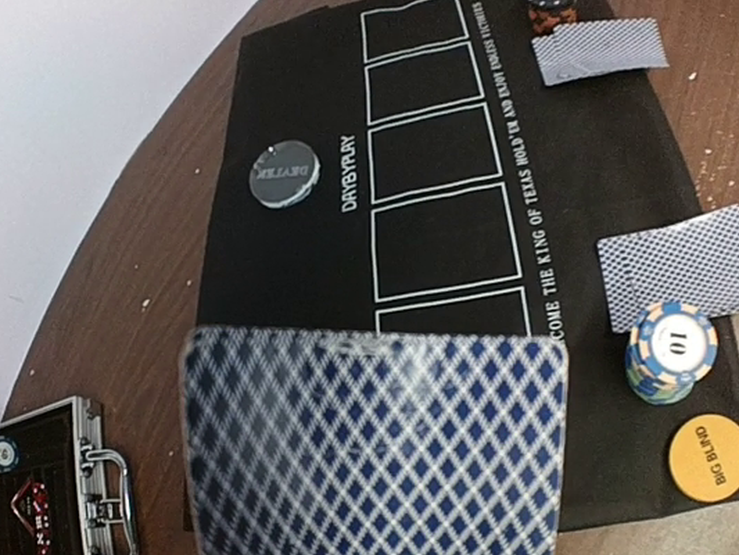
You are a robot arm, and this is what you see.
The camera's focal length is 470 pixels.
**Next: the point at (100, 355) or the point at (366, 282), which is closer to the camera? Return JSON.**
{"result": "point at (366, 282)"}

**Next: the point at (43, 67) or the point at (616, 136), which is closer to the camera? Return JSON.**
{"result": "point at (616, 136)"}

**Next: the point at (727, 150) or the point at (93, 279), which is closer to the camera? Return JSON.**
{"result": "point at (727, 150)"}

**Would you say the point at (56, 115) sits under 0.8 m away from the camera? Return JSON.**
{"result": true}

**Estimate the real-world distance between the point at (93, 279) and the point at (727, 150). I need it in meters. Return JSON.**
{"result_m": 0.587}

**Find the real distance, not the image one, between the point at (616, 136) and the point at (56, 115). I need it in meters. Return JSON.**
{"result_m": 0.535}

